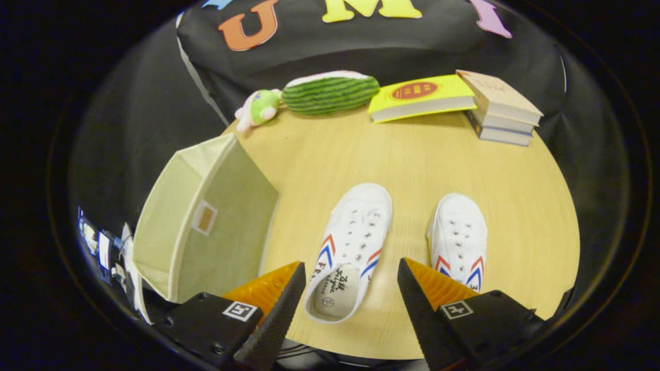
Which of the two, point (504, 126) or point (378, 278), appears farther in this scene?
point (504, 126)

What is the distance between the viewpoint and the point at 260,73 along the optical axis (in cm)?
68.9

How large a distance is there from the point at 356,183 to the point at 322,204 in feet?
0.257

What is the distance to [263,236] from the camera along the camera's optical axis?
32.2 cm

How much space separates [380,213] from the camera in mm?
244

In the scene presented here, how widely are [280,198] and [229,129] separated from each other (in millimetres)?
589

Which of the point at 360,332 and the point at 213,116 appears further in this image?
the point at 213,116

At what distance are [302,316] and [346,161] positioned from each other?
0.351m

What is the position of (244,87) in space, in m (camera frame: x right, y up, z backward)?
(-0.450, 0.568, -0.772)

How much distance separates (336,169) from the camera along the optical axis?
0.395m

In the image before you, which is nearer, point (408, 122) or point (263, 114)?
point (408, 122)

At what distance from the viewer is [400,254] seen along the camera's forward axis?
9.78 inches

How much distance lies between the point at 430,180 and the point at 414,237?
12.6 cm

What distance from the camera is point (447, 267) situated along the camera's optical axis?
0.161 m

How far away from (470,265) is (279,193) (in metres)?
0.375

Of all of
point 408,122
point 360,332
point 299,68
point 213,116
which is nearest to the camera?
point 360,332

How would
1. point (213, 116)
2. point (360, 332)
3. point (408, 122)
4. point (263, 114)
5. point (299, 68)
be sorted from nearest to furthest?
point (360, 332)
point (408, 122)
point (263, 114)
point (299, 68)
point (213, 116)

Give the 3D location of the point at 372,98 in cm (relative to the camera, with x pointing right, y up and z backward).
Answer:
(11.6, 29.6, -49.7)

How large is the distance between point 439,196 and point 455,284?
0.235m

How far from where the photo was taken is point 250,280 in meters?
0.257

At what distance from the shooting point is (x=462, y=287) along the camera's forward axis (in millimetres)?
78

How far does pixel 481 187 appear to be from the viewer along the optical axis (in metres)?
0.266

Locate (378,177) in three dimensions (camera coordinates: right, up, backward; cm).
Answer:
(9.1, 1.8, -35.2)
